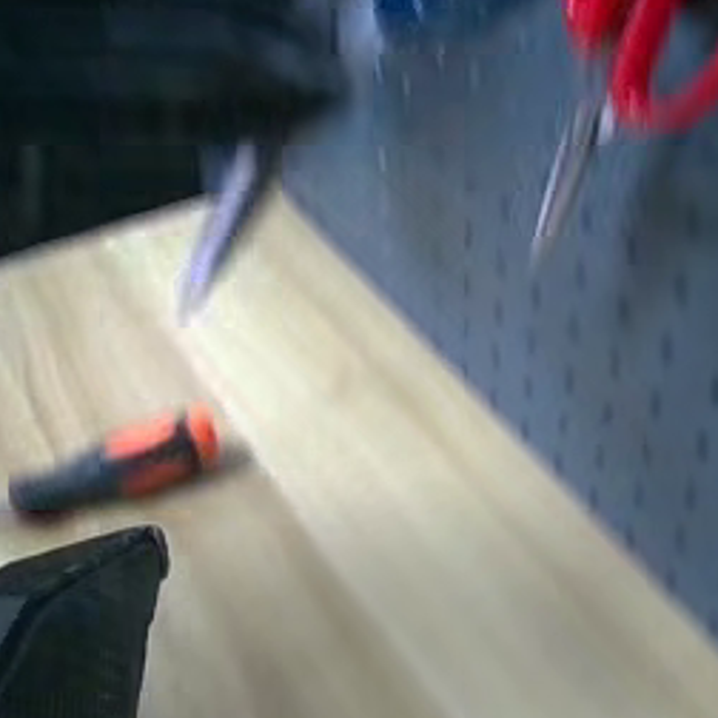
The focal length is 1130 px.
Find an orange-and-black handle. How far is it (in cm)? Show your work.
Pixel: (152, 457)
Edge pixels: (13, 501), (216, 436)
Size in the image = √((216 - 13)² + (501 - 436)²) = 213 px
True size ≈ 8.7 cm
Distance = focal length × true size / size in the image = 1130 × 8.7 / 213 = 46.2 cm
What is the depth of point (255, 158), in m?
0.268
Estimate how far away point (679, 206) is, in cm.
32.9
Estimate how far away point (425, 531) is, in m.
0.452
